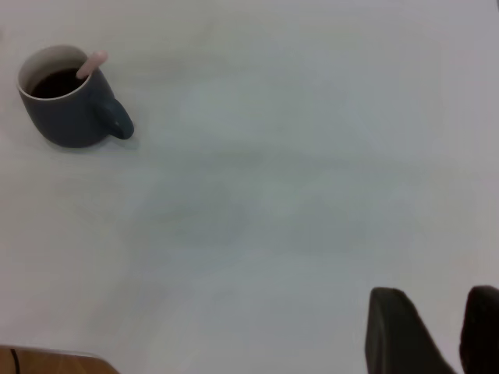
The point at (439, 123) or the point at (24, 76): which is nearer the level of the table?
The point at (439, 123)
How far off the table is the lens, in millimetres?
~481 mm
